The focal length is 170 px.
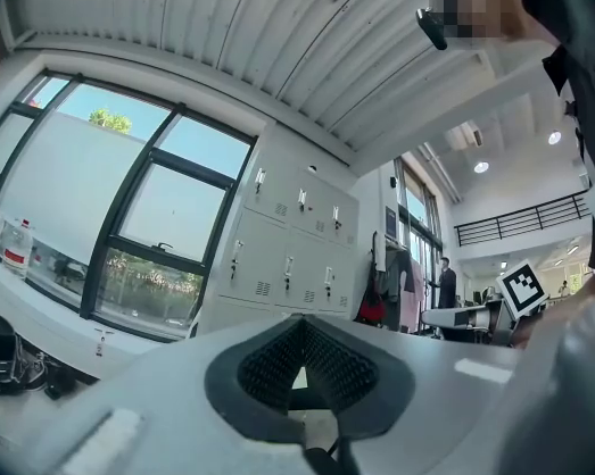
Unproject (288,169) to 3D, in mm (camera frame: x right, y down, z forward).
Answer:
(-58, -427, 1034)

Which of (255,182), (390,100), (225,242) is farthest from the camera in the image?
(390,100)

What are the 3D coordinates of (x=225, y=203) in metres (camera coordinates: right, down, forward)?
(-0.660, -0.306, 1.497)

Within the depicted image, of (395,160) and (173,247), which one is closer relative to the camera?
(173,247)

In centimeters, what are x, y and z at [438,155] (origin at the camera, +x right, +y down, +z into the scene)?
(432.9, -249.2, 403.3)

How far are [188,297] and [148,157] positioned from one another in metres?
1.268

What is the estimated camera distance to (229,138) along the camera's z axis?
1.667 metres

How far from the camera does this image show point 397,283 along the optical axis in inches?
64.27

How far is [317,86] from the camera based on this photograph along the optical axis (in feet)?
4.462

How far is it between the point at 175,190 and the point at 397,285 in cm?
232.8

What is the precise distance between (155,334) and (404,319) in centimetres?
244.0

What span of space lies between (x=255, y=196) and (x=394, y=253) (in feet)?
5.263

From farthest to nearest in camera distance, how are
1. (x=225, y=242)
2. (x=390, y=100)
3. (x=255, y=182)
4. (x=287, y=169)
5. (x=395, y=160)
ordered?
(x=395, y=160) > (x=390, y=100) > (x=287, y=169) > (x=255, y=182) > (x=225, y=242)

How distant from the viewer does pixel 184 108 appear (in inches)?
53.88

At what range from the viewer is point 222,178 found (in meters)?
1.496

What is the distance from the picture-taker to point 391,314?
1.633 meters

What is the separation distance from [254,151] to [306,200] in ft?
2.858

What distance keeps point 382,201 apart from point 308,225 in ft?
6.244

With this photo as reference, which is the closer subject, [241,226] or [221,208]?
[241,226]

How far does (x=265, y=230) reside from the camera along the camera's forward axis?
0.889 meters

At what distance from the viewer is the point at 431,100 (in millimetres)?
1117

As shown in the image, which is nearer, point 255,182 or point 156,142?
point 255,182

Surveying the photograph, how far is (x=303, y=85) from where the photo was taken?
4.487 ft
